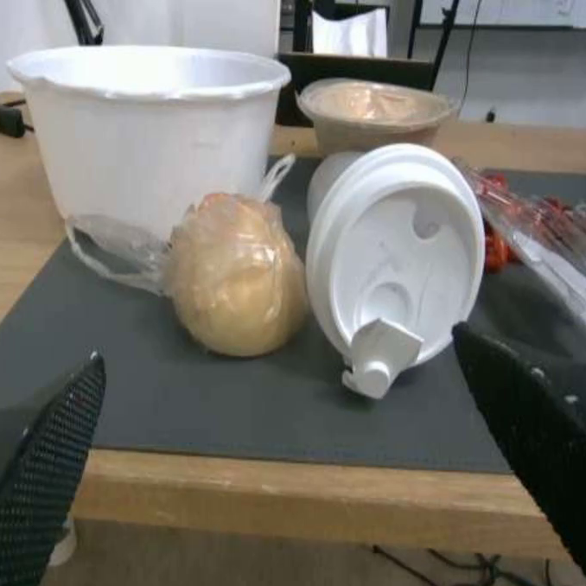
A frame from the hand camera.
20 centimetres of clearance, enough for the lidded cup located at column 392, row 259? Yes.
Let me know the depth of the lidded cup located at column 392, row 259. Roughly 0.201 metres.
